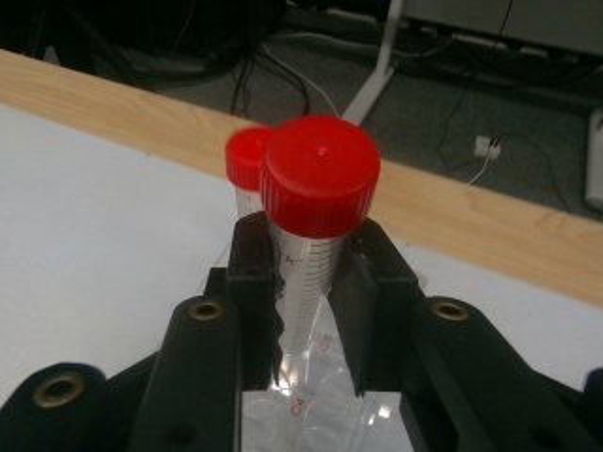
The surface at (308, 40) appears at a camera distance of 72 in.
The depth of the surface at (413, 130) is 56 in.
Straight-line distance, the surface at (413, 130) to the surface at (308, 40): 29 in.
From the lens, the surface at (379, 426) is about 8 in away.
How much farther the surface at (588, 185) is than the red-capped tube seen at (315, 221) from the camera: 47 in.
When the surface at (458, 32) and the surface at (528, 226) are compared by distance to the camera, the closer is the surface at (528, 226).
